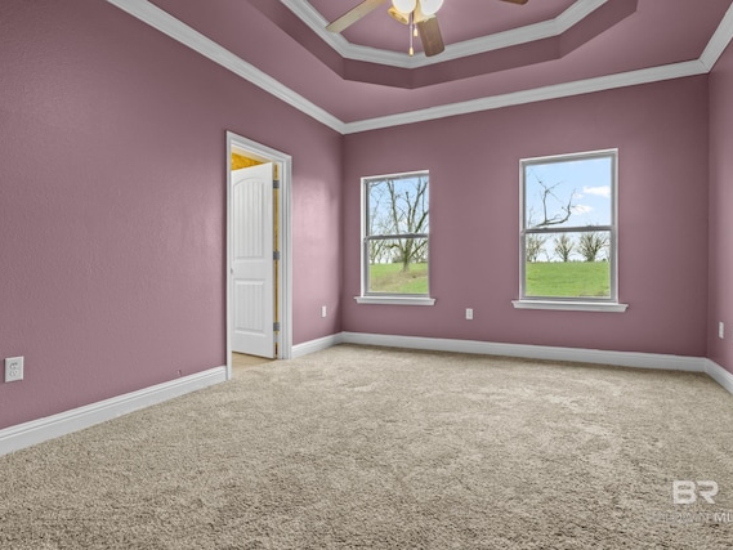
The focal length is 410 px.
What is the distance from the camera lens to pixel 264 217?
4.29m

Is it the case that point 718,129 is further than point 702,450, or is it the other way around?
point 718,129

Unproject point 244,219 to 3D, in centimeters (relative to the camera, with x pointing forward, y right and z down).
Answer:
(452, -134, -61)

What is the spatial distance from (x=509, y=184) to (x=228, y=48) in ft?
9.54

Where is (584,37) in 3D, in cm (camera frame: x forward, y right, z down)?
(325, 171, -186)

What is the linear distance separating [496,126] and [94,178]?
12.0ft

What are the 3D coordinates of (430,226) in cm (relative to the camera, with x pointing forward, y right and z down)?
(469, 73, -55)

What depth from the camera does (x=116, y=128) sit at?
2.60m

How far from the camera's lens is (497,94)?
421 cm

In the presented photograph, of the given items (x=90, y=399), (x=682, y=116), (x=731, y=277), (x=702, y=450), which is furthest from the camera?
(x=682, y=116)

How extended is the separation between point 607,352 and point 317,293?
2994mm

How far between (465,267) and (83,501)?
376 cm

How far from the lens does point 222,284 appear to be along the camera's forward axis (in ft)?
11.2

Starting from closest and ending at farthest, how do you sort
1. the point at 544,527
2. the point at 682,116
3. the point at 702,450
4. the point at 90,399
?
the point at 544,527, the point at 702,450, the point at 90,399, the point at 682,116

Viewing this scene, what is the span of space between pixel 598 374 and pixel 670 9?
2.76 metres

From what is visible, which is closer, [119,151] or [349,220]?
[119,151]

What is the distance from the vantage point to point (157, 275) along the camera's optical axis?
2882 mm

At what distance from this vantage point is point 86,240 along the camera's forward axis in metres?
2.44

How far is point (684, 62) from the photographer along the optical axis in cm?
356

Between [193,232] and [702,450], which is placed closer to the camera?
[702,450]

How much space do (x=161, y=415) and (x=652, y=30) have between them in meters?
4.37

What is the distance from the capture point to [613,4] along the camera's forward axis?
2997 millimetres

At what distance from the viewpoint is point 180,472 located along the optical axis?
185 cm
